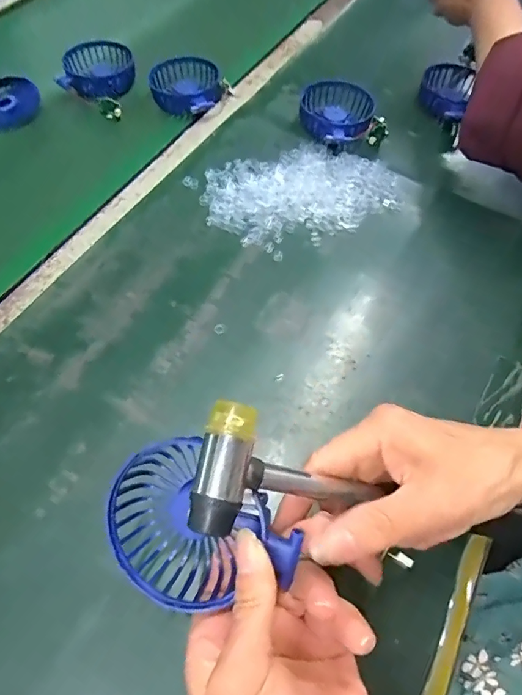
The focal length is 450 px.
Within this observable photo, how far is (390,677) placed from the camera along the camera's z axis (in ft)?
0.93

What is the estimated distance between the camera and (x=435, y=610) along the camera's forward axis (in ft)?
0.98

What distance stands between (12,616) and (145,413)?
0.498 feet

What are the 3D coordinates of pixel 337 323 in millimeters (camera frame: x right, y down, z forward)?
(69, -21, 413)

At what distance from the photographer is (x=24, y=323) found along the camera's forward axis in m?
0.39

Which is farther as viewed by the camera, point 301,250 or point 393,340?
point 301,250

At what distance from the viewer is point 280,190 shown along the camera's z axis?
477mm

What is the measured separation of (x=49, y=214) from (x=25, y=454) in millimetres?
372

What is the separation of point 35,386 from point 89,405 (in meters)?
0.05

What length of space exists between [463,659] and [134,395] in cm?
30.7

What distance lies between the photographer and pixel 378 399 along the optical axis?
37.3 cm

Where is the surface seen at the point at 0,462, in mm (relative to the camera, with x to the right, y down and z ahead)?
(-191, 84, 332)

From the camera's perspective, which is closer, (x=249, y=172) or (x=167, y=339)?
(x=167, y=339)

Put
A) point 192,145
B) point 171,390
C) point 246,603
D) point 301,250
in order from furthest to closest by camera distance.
point 192,145
point 301,250
point 171,390
point 246,603

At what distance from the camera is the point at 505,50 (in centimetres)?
41.1

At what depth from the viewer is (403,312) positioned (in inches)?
16.61

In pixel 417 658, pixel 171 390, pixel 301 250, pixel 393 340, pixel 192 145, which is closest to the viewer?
pixel 417 658

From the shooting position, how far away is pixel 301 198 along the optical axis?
472mm

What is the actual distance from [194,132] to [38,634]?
520mm

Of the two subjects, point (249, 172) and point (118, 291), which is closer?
point (118, 291)

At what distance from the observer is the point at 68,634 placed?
0.936ft

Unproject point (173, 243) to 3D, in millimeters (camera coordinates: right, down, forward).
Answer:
(-87, -104, 454)

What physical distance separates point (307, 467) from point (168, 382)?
0.17 m
